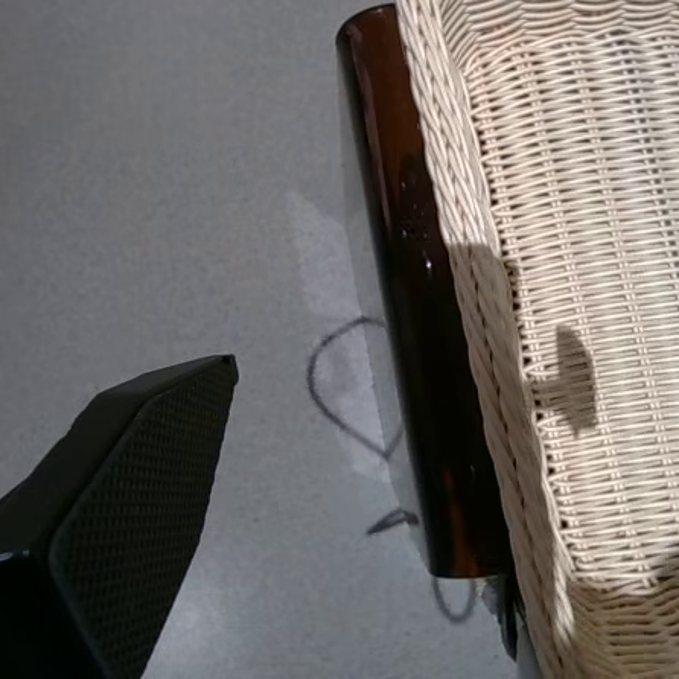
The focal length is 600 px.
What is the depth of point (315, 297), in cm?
64.7
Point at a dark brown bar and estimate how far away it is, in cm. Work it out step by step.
Position in the image: (417, 329)
Endpoints: (373, 8), (473, 578)
Apparent size = √((473 − 373)² + (578 − 8)²) = 579 px
True size ≈ 26.9 cm
Distance = focal length × true size / apparent size = 600 × 26.9 / 579 = 27.9 cm
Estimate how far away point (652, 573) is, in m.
0.26
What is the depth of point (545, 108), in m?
0.28
